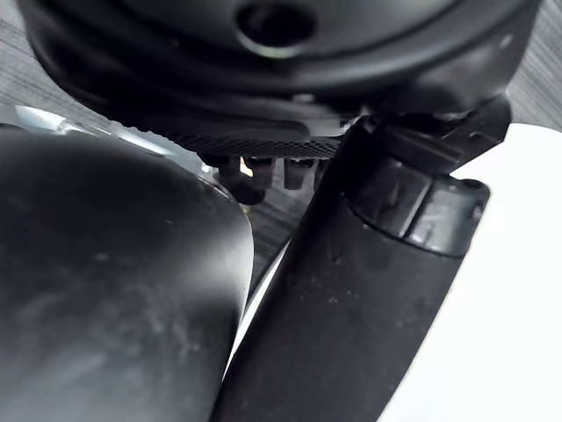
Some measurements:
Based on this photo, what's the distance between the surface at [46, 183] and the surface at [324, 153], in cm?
9.2 cm.

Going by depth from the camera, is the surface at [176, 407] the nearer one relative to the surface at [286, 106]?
No.

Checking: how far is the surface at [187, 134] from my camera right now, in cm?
6.6 cm.

